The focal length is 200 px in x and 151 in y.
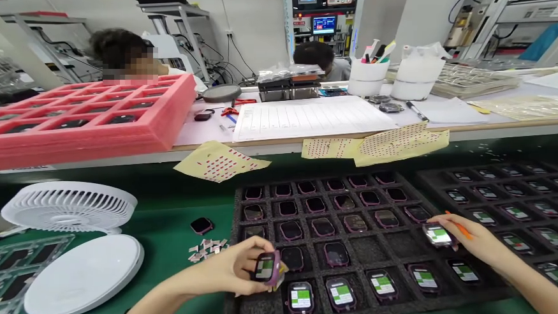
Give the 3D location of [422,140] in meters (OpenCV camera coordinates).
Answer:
(0.280, -0.044, 0.382)

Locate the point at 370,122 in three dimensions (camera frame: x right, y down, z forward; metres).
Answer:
(0.176, -0.086, 0.379)

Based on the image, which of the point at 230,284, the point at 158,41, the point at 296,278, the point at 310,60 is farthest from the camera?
the point at 158,41

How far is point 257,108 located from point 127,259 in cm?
47.7

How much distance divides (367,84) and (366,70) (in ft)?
0.151

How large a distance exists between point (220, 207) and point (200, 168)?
0.181 meters

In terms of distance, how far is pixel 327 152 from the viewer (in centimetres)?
40.1

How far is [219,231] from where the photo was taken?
46.4cm

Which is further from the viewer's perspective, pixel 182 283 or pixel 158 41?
pixel 158 41

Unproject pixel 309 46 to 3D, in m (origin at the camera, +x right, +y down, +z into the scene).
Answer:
(0.140, -0.658, 0.903)

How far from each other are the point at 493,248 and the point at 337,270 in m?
0.230

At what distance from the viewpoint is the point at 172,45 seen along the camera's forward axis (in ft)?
6.301

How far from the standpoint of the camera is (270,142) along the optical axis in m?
0.366

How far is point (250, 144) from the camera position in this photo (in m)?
0.372

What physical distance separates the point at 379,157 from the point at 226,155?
1.024 ft

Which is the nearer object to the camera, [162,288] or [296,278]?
[162,288]

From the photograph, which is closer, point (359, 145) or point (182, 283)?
point (182, 283)

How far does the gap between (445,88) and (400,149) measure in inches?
10.90

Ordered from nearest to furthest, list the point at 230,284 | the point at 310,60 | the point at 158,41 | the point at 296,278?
the point at 230,284, the point at 296,278, the point at 310,60, the point at 158,41

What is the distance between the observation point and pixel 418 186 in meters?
0.489

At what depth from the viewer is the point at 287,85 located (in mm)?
524

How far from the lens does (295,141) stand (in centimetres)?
37.1

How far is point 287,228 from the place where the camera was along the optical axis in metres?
0.421
